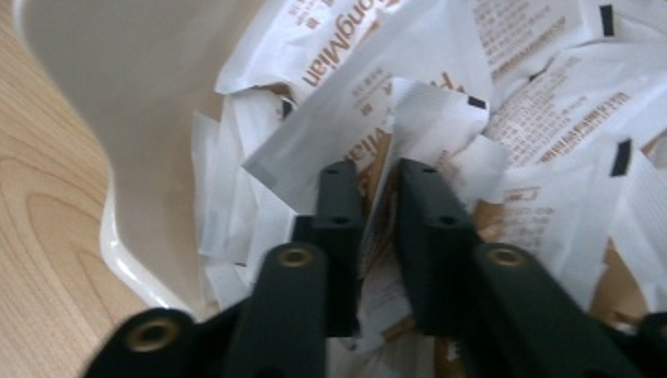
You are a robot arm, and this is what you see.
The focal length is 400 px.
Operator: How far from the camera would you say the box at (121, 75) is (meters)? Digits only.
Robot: 0.090
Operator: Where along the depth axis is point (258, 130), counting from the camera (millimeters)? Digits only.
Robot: 107
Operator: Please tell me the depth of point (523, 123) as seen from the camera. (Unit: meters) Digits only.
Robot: 0.108
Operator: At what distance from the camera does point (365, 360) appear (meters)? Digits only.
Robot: 0.084
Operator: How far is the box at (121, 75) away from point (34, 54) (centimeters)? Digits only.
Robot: 1.8
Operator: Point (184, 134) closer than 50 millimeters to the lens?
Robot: nope
